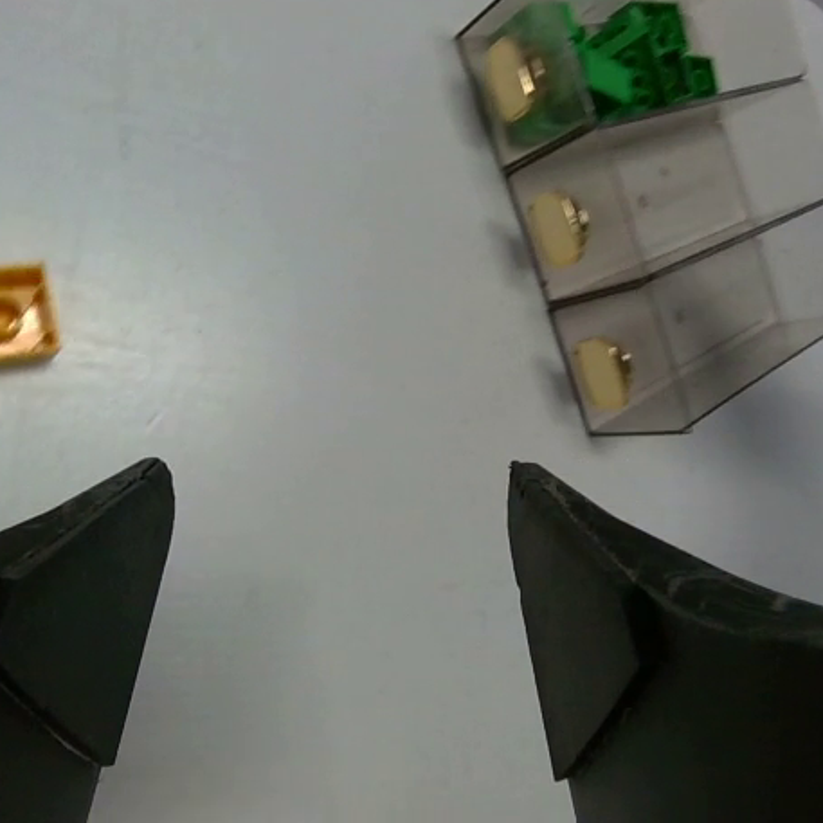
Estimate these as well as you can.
[request] The orange brick at pixel (2, 317), relative to the gripper: left side or right side?
A: left
B: right
[reply] A
[request] What is the forward (approach-axis) distance from the jaw tips to the orange brick at pixel (2, 317)?
A: 32.0 centimetres
B: 17.4 centimetres
C: 9.5 centimetres
[reply] C
